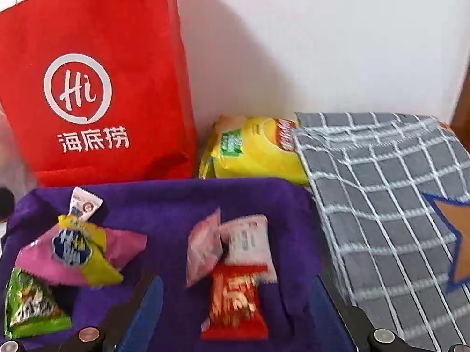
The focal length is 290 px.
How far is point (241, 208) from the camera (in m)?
0.320
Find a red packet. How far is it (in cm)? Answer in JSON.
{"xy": [236, 303], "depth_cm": 23.3}
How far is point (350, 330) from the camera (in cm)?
7.5
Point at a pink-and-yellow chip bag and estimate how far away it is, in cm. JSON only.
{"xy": [86, 254], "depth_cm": 22.4}
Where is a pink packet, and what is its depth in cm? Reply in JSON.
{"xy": [203, 251], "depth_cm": 25.3}
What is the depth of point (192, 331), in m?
0.232
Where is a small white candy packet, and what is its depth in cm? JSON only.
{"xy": [84, 205], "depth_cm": 30.6}
